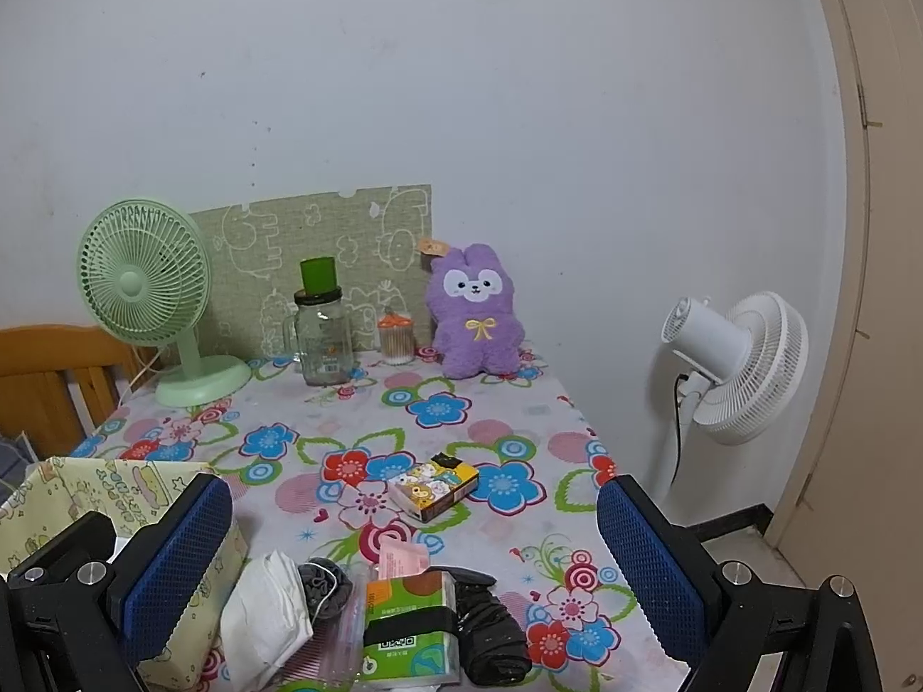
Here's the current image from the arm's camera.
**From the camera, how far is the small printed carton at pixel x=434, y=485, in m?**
About 0.386 m from the camera.

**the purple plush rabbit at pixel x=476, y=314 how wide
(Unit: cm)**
It measures about 12.5 cm.

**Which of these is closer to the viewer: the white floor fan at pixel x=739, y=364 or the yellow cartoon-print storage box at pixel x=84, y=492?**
Looks like the yellow cartoon-print storage box.

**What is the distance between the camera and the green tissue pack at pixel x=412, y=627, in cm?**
22.0 cm.

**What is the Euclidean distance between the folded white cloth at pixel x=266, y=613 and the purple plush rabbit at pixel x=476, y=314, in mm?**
About 508 mm.

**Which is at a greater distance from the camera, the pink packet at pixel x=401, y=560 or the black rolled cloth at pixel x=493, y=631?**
It would be the pink packet.

